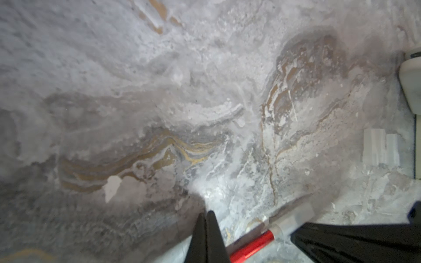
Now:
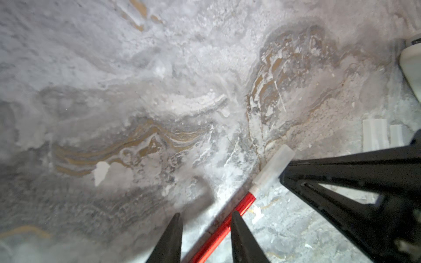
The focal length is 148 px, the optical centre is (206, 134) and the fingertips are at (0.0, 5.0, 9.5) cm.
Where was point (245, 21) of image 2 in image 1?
[264, 28]
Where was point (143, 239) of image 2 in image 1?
[155, 255]
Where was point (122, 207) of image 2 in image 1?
[134, 223]
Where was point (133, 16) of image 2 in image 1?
[151, 17]
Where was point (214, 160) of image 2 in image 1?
[228, 171]
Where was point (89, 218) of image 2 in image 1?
[98, 237]
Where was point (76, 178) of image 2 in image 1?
[85, 195]
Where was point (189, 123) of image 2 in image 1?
[205, 134]
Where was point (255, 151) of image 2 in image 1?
[267, 161]
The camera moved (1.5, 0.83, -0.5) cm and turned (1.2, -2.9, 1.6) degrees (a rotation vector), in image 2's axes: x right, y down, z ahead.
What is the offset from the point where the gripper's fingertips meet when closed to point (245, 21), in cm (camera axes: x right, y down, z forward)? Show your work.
Match in image 1: (264, 28)
Lens distortion: small
With the camera's turn undone = (264, 28) rotated by (-1.2, 2.9, -1.6) degrees = (269, 29)
Shift in x = 269 - 245 = 24 px
Pixels from centre = 269 - 206 = 63 px
Depth = (focal length * move right - pixels from centre * move ahead) / shift = (148 * 1.5 - 63 * (-0.5)) / 24 = (222 - (-31.5)) / 24 = 253.5 / 24 = 10.6 cm
Right of the camera ~ 2.8 cm
Down from the camera ~ -7.6 cm
Offset = (right, down, depth) - fingertips = (2.8, -7.6, 10.6) - (0.0, 5.0, 9.5) = (2.8, -12.6, 1.1) cm
Between the fingers? no
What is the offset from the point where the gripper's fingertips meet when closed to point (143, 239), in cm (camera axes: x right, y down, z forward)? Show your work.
Match in image 1: (155, 255)
Lens distortion: small
With the camera's turn undone = (155, 255) rotated by (-1.2, 2.9, -1.6) degrees = (166, 260)
Shift in x = 166 - 143 = 23 px
Pixels from centre = 166 - 206 = -40 px
Depth = (focal length * move right - pixels from centre * move ahead) / shift = (148 * 1.5 - (-40) * (-0.5)) / 23 = (222 - 20) / 23 = 202 / 23 = 8.8 cm
Right of the camera ~ -3.7 cm
Down from the camera ~ 5.8 cm
Offset = (right, down, depth) - fingertips = (-3.7, 5.8, 8.8) - (0.0, 5.0, 9.5) = (-3.7, 0.8, -0.7) cm
Between the fingers? maybe
